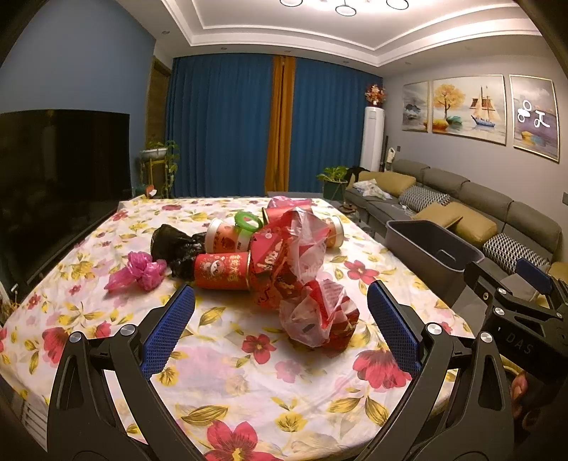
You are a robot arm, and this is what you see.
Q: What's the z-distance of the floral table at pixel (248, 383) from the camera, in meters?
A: about 0.17 m
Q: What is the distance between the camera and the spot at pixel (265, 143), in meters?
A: about 3.12 m
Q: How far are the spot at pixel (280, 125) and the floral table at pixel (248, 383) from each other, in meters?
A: about 3.33 m
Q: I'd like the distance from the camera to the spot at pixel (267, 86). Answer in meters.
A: about 2.79 m
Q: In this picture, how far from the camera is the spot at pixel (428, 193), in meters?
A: about 1.91 m
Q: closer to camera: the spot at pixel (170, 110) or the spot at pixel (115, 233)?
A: the spot at pixel (115, 233)
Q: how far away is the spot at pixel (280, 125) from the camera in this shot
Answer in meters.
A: about 3.04 m
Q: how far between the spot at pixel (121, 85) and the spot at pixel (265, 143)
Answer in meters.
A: about 2.22 m
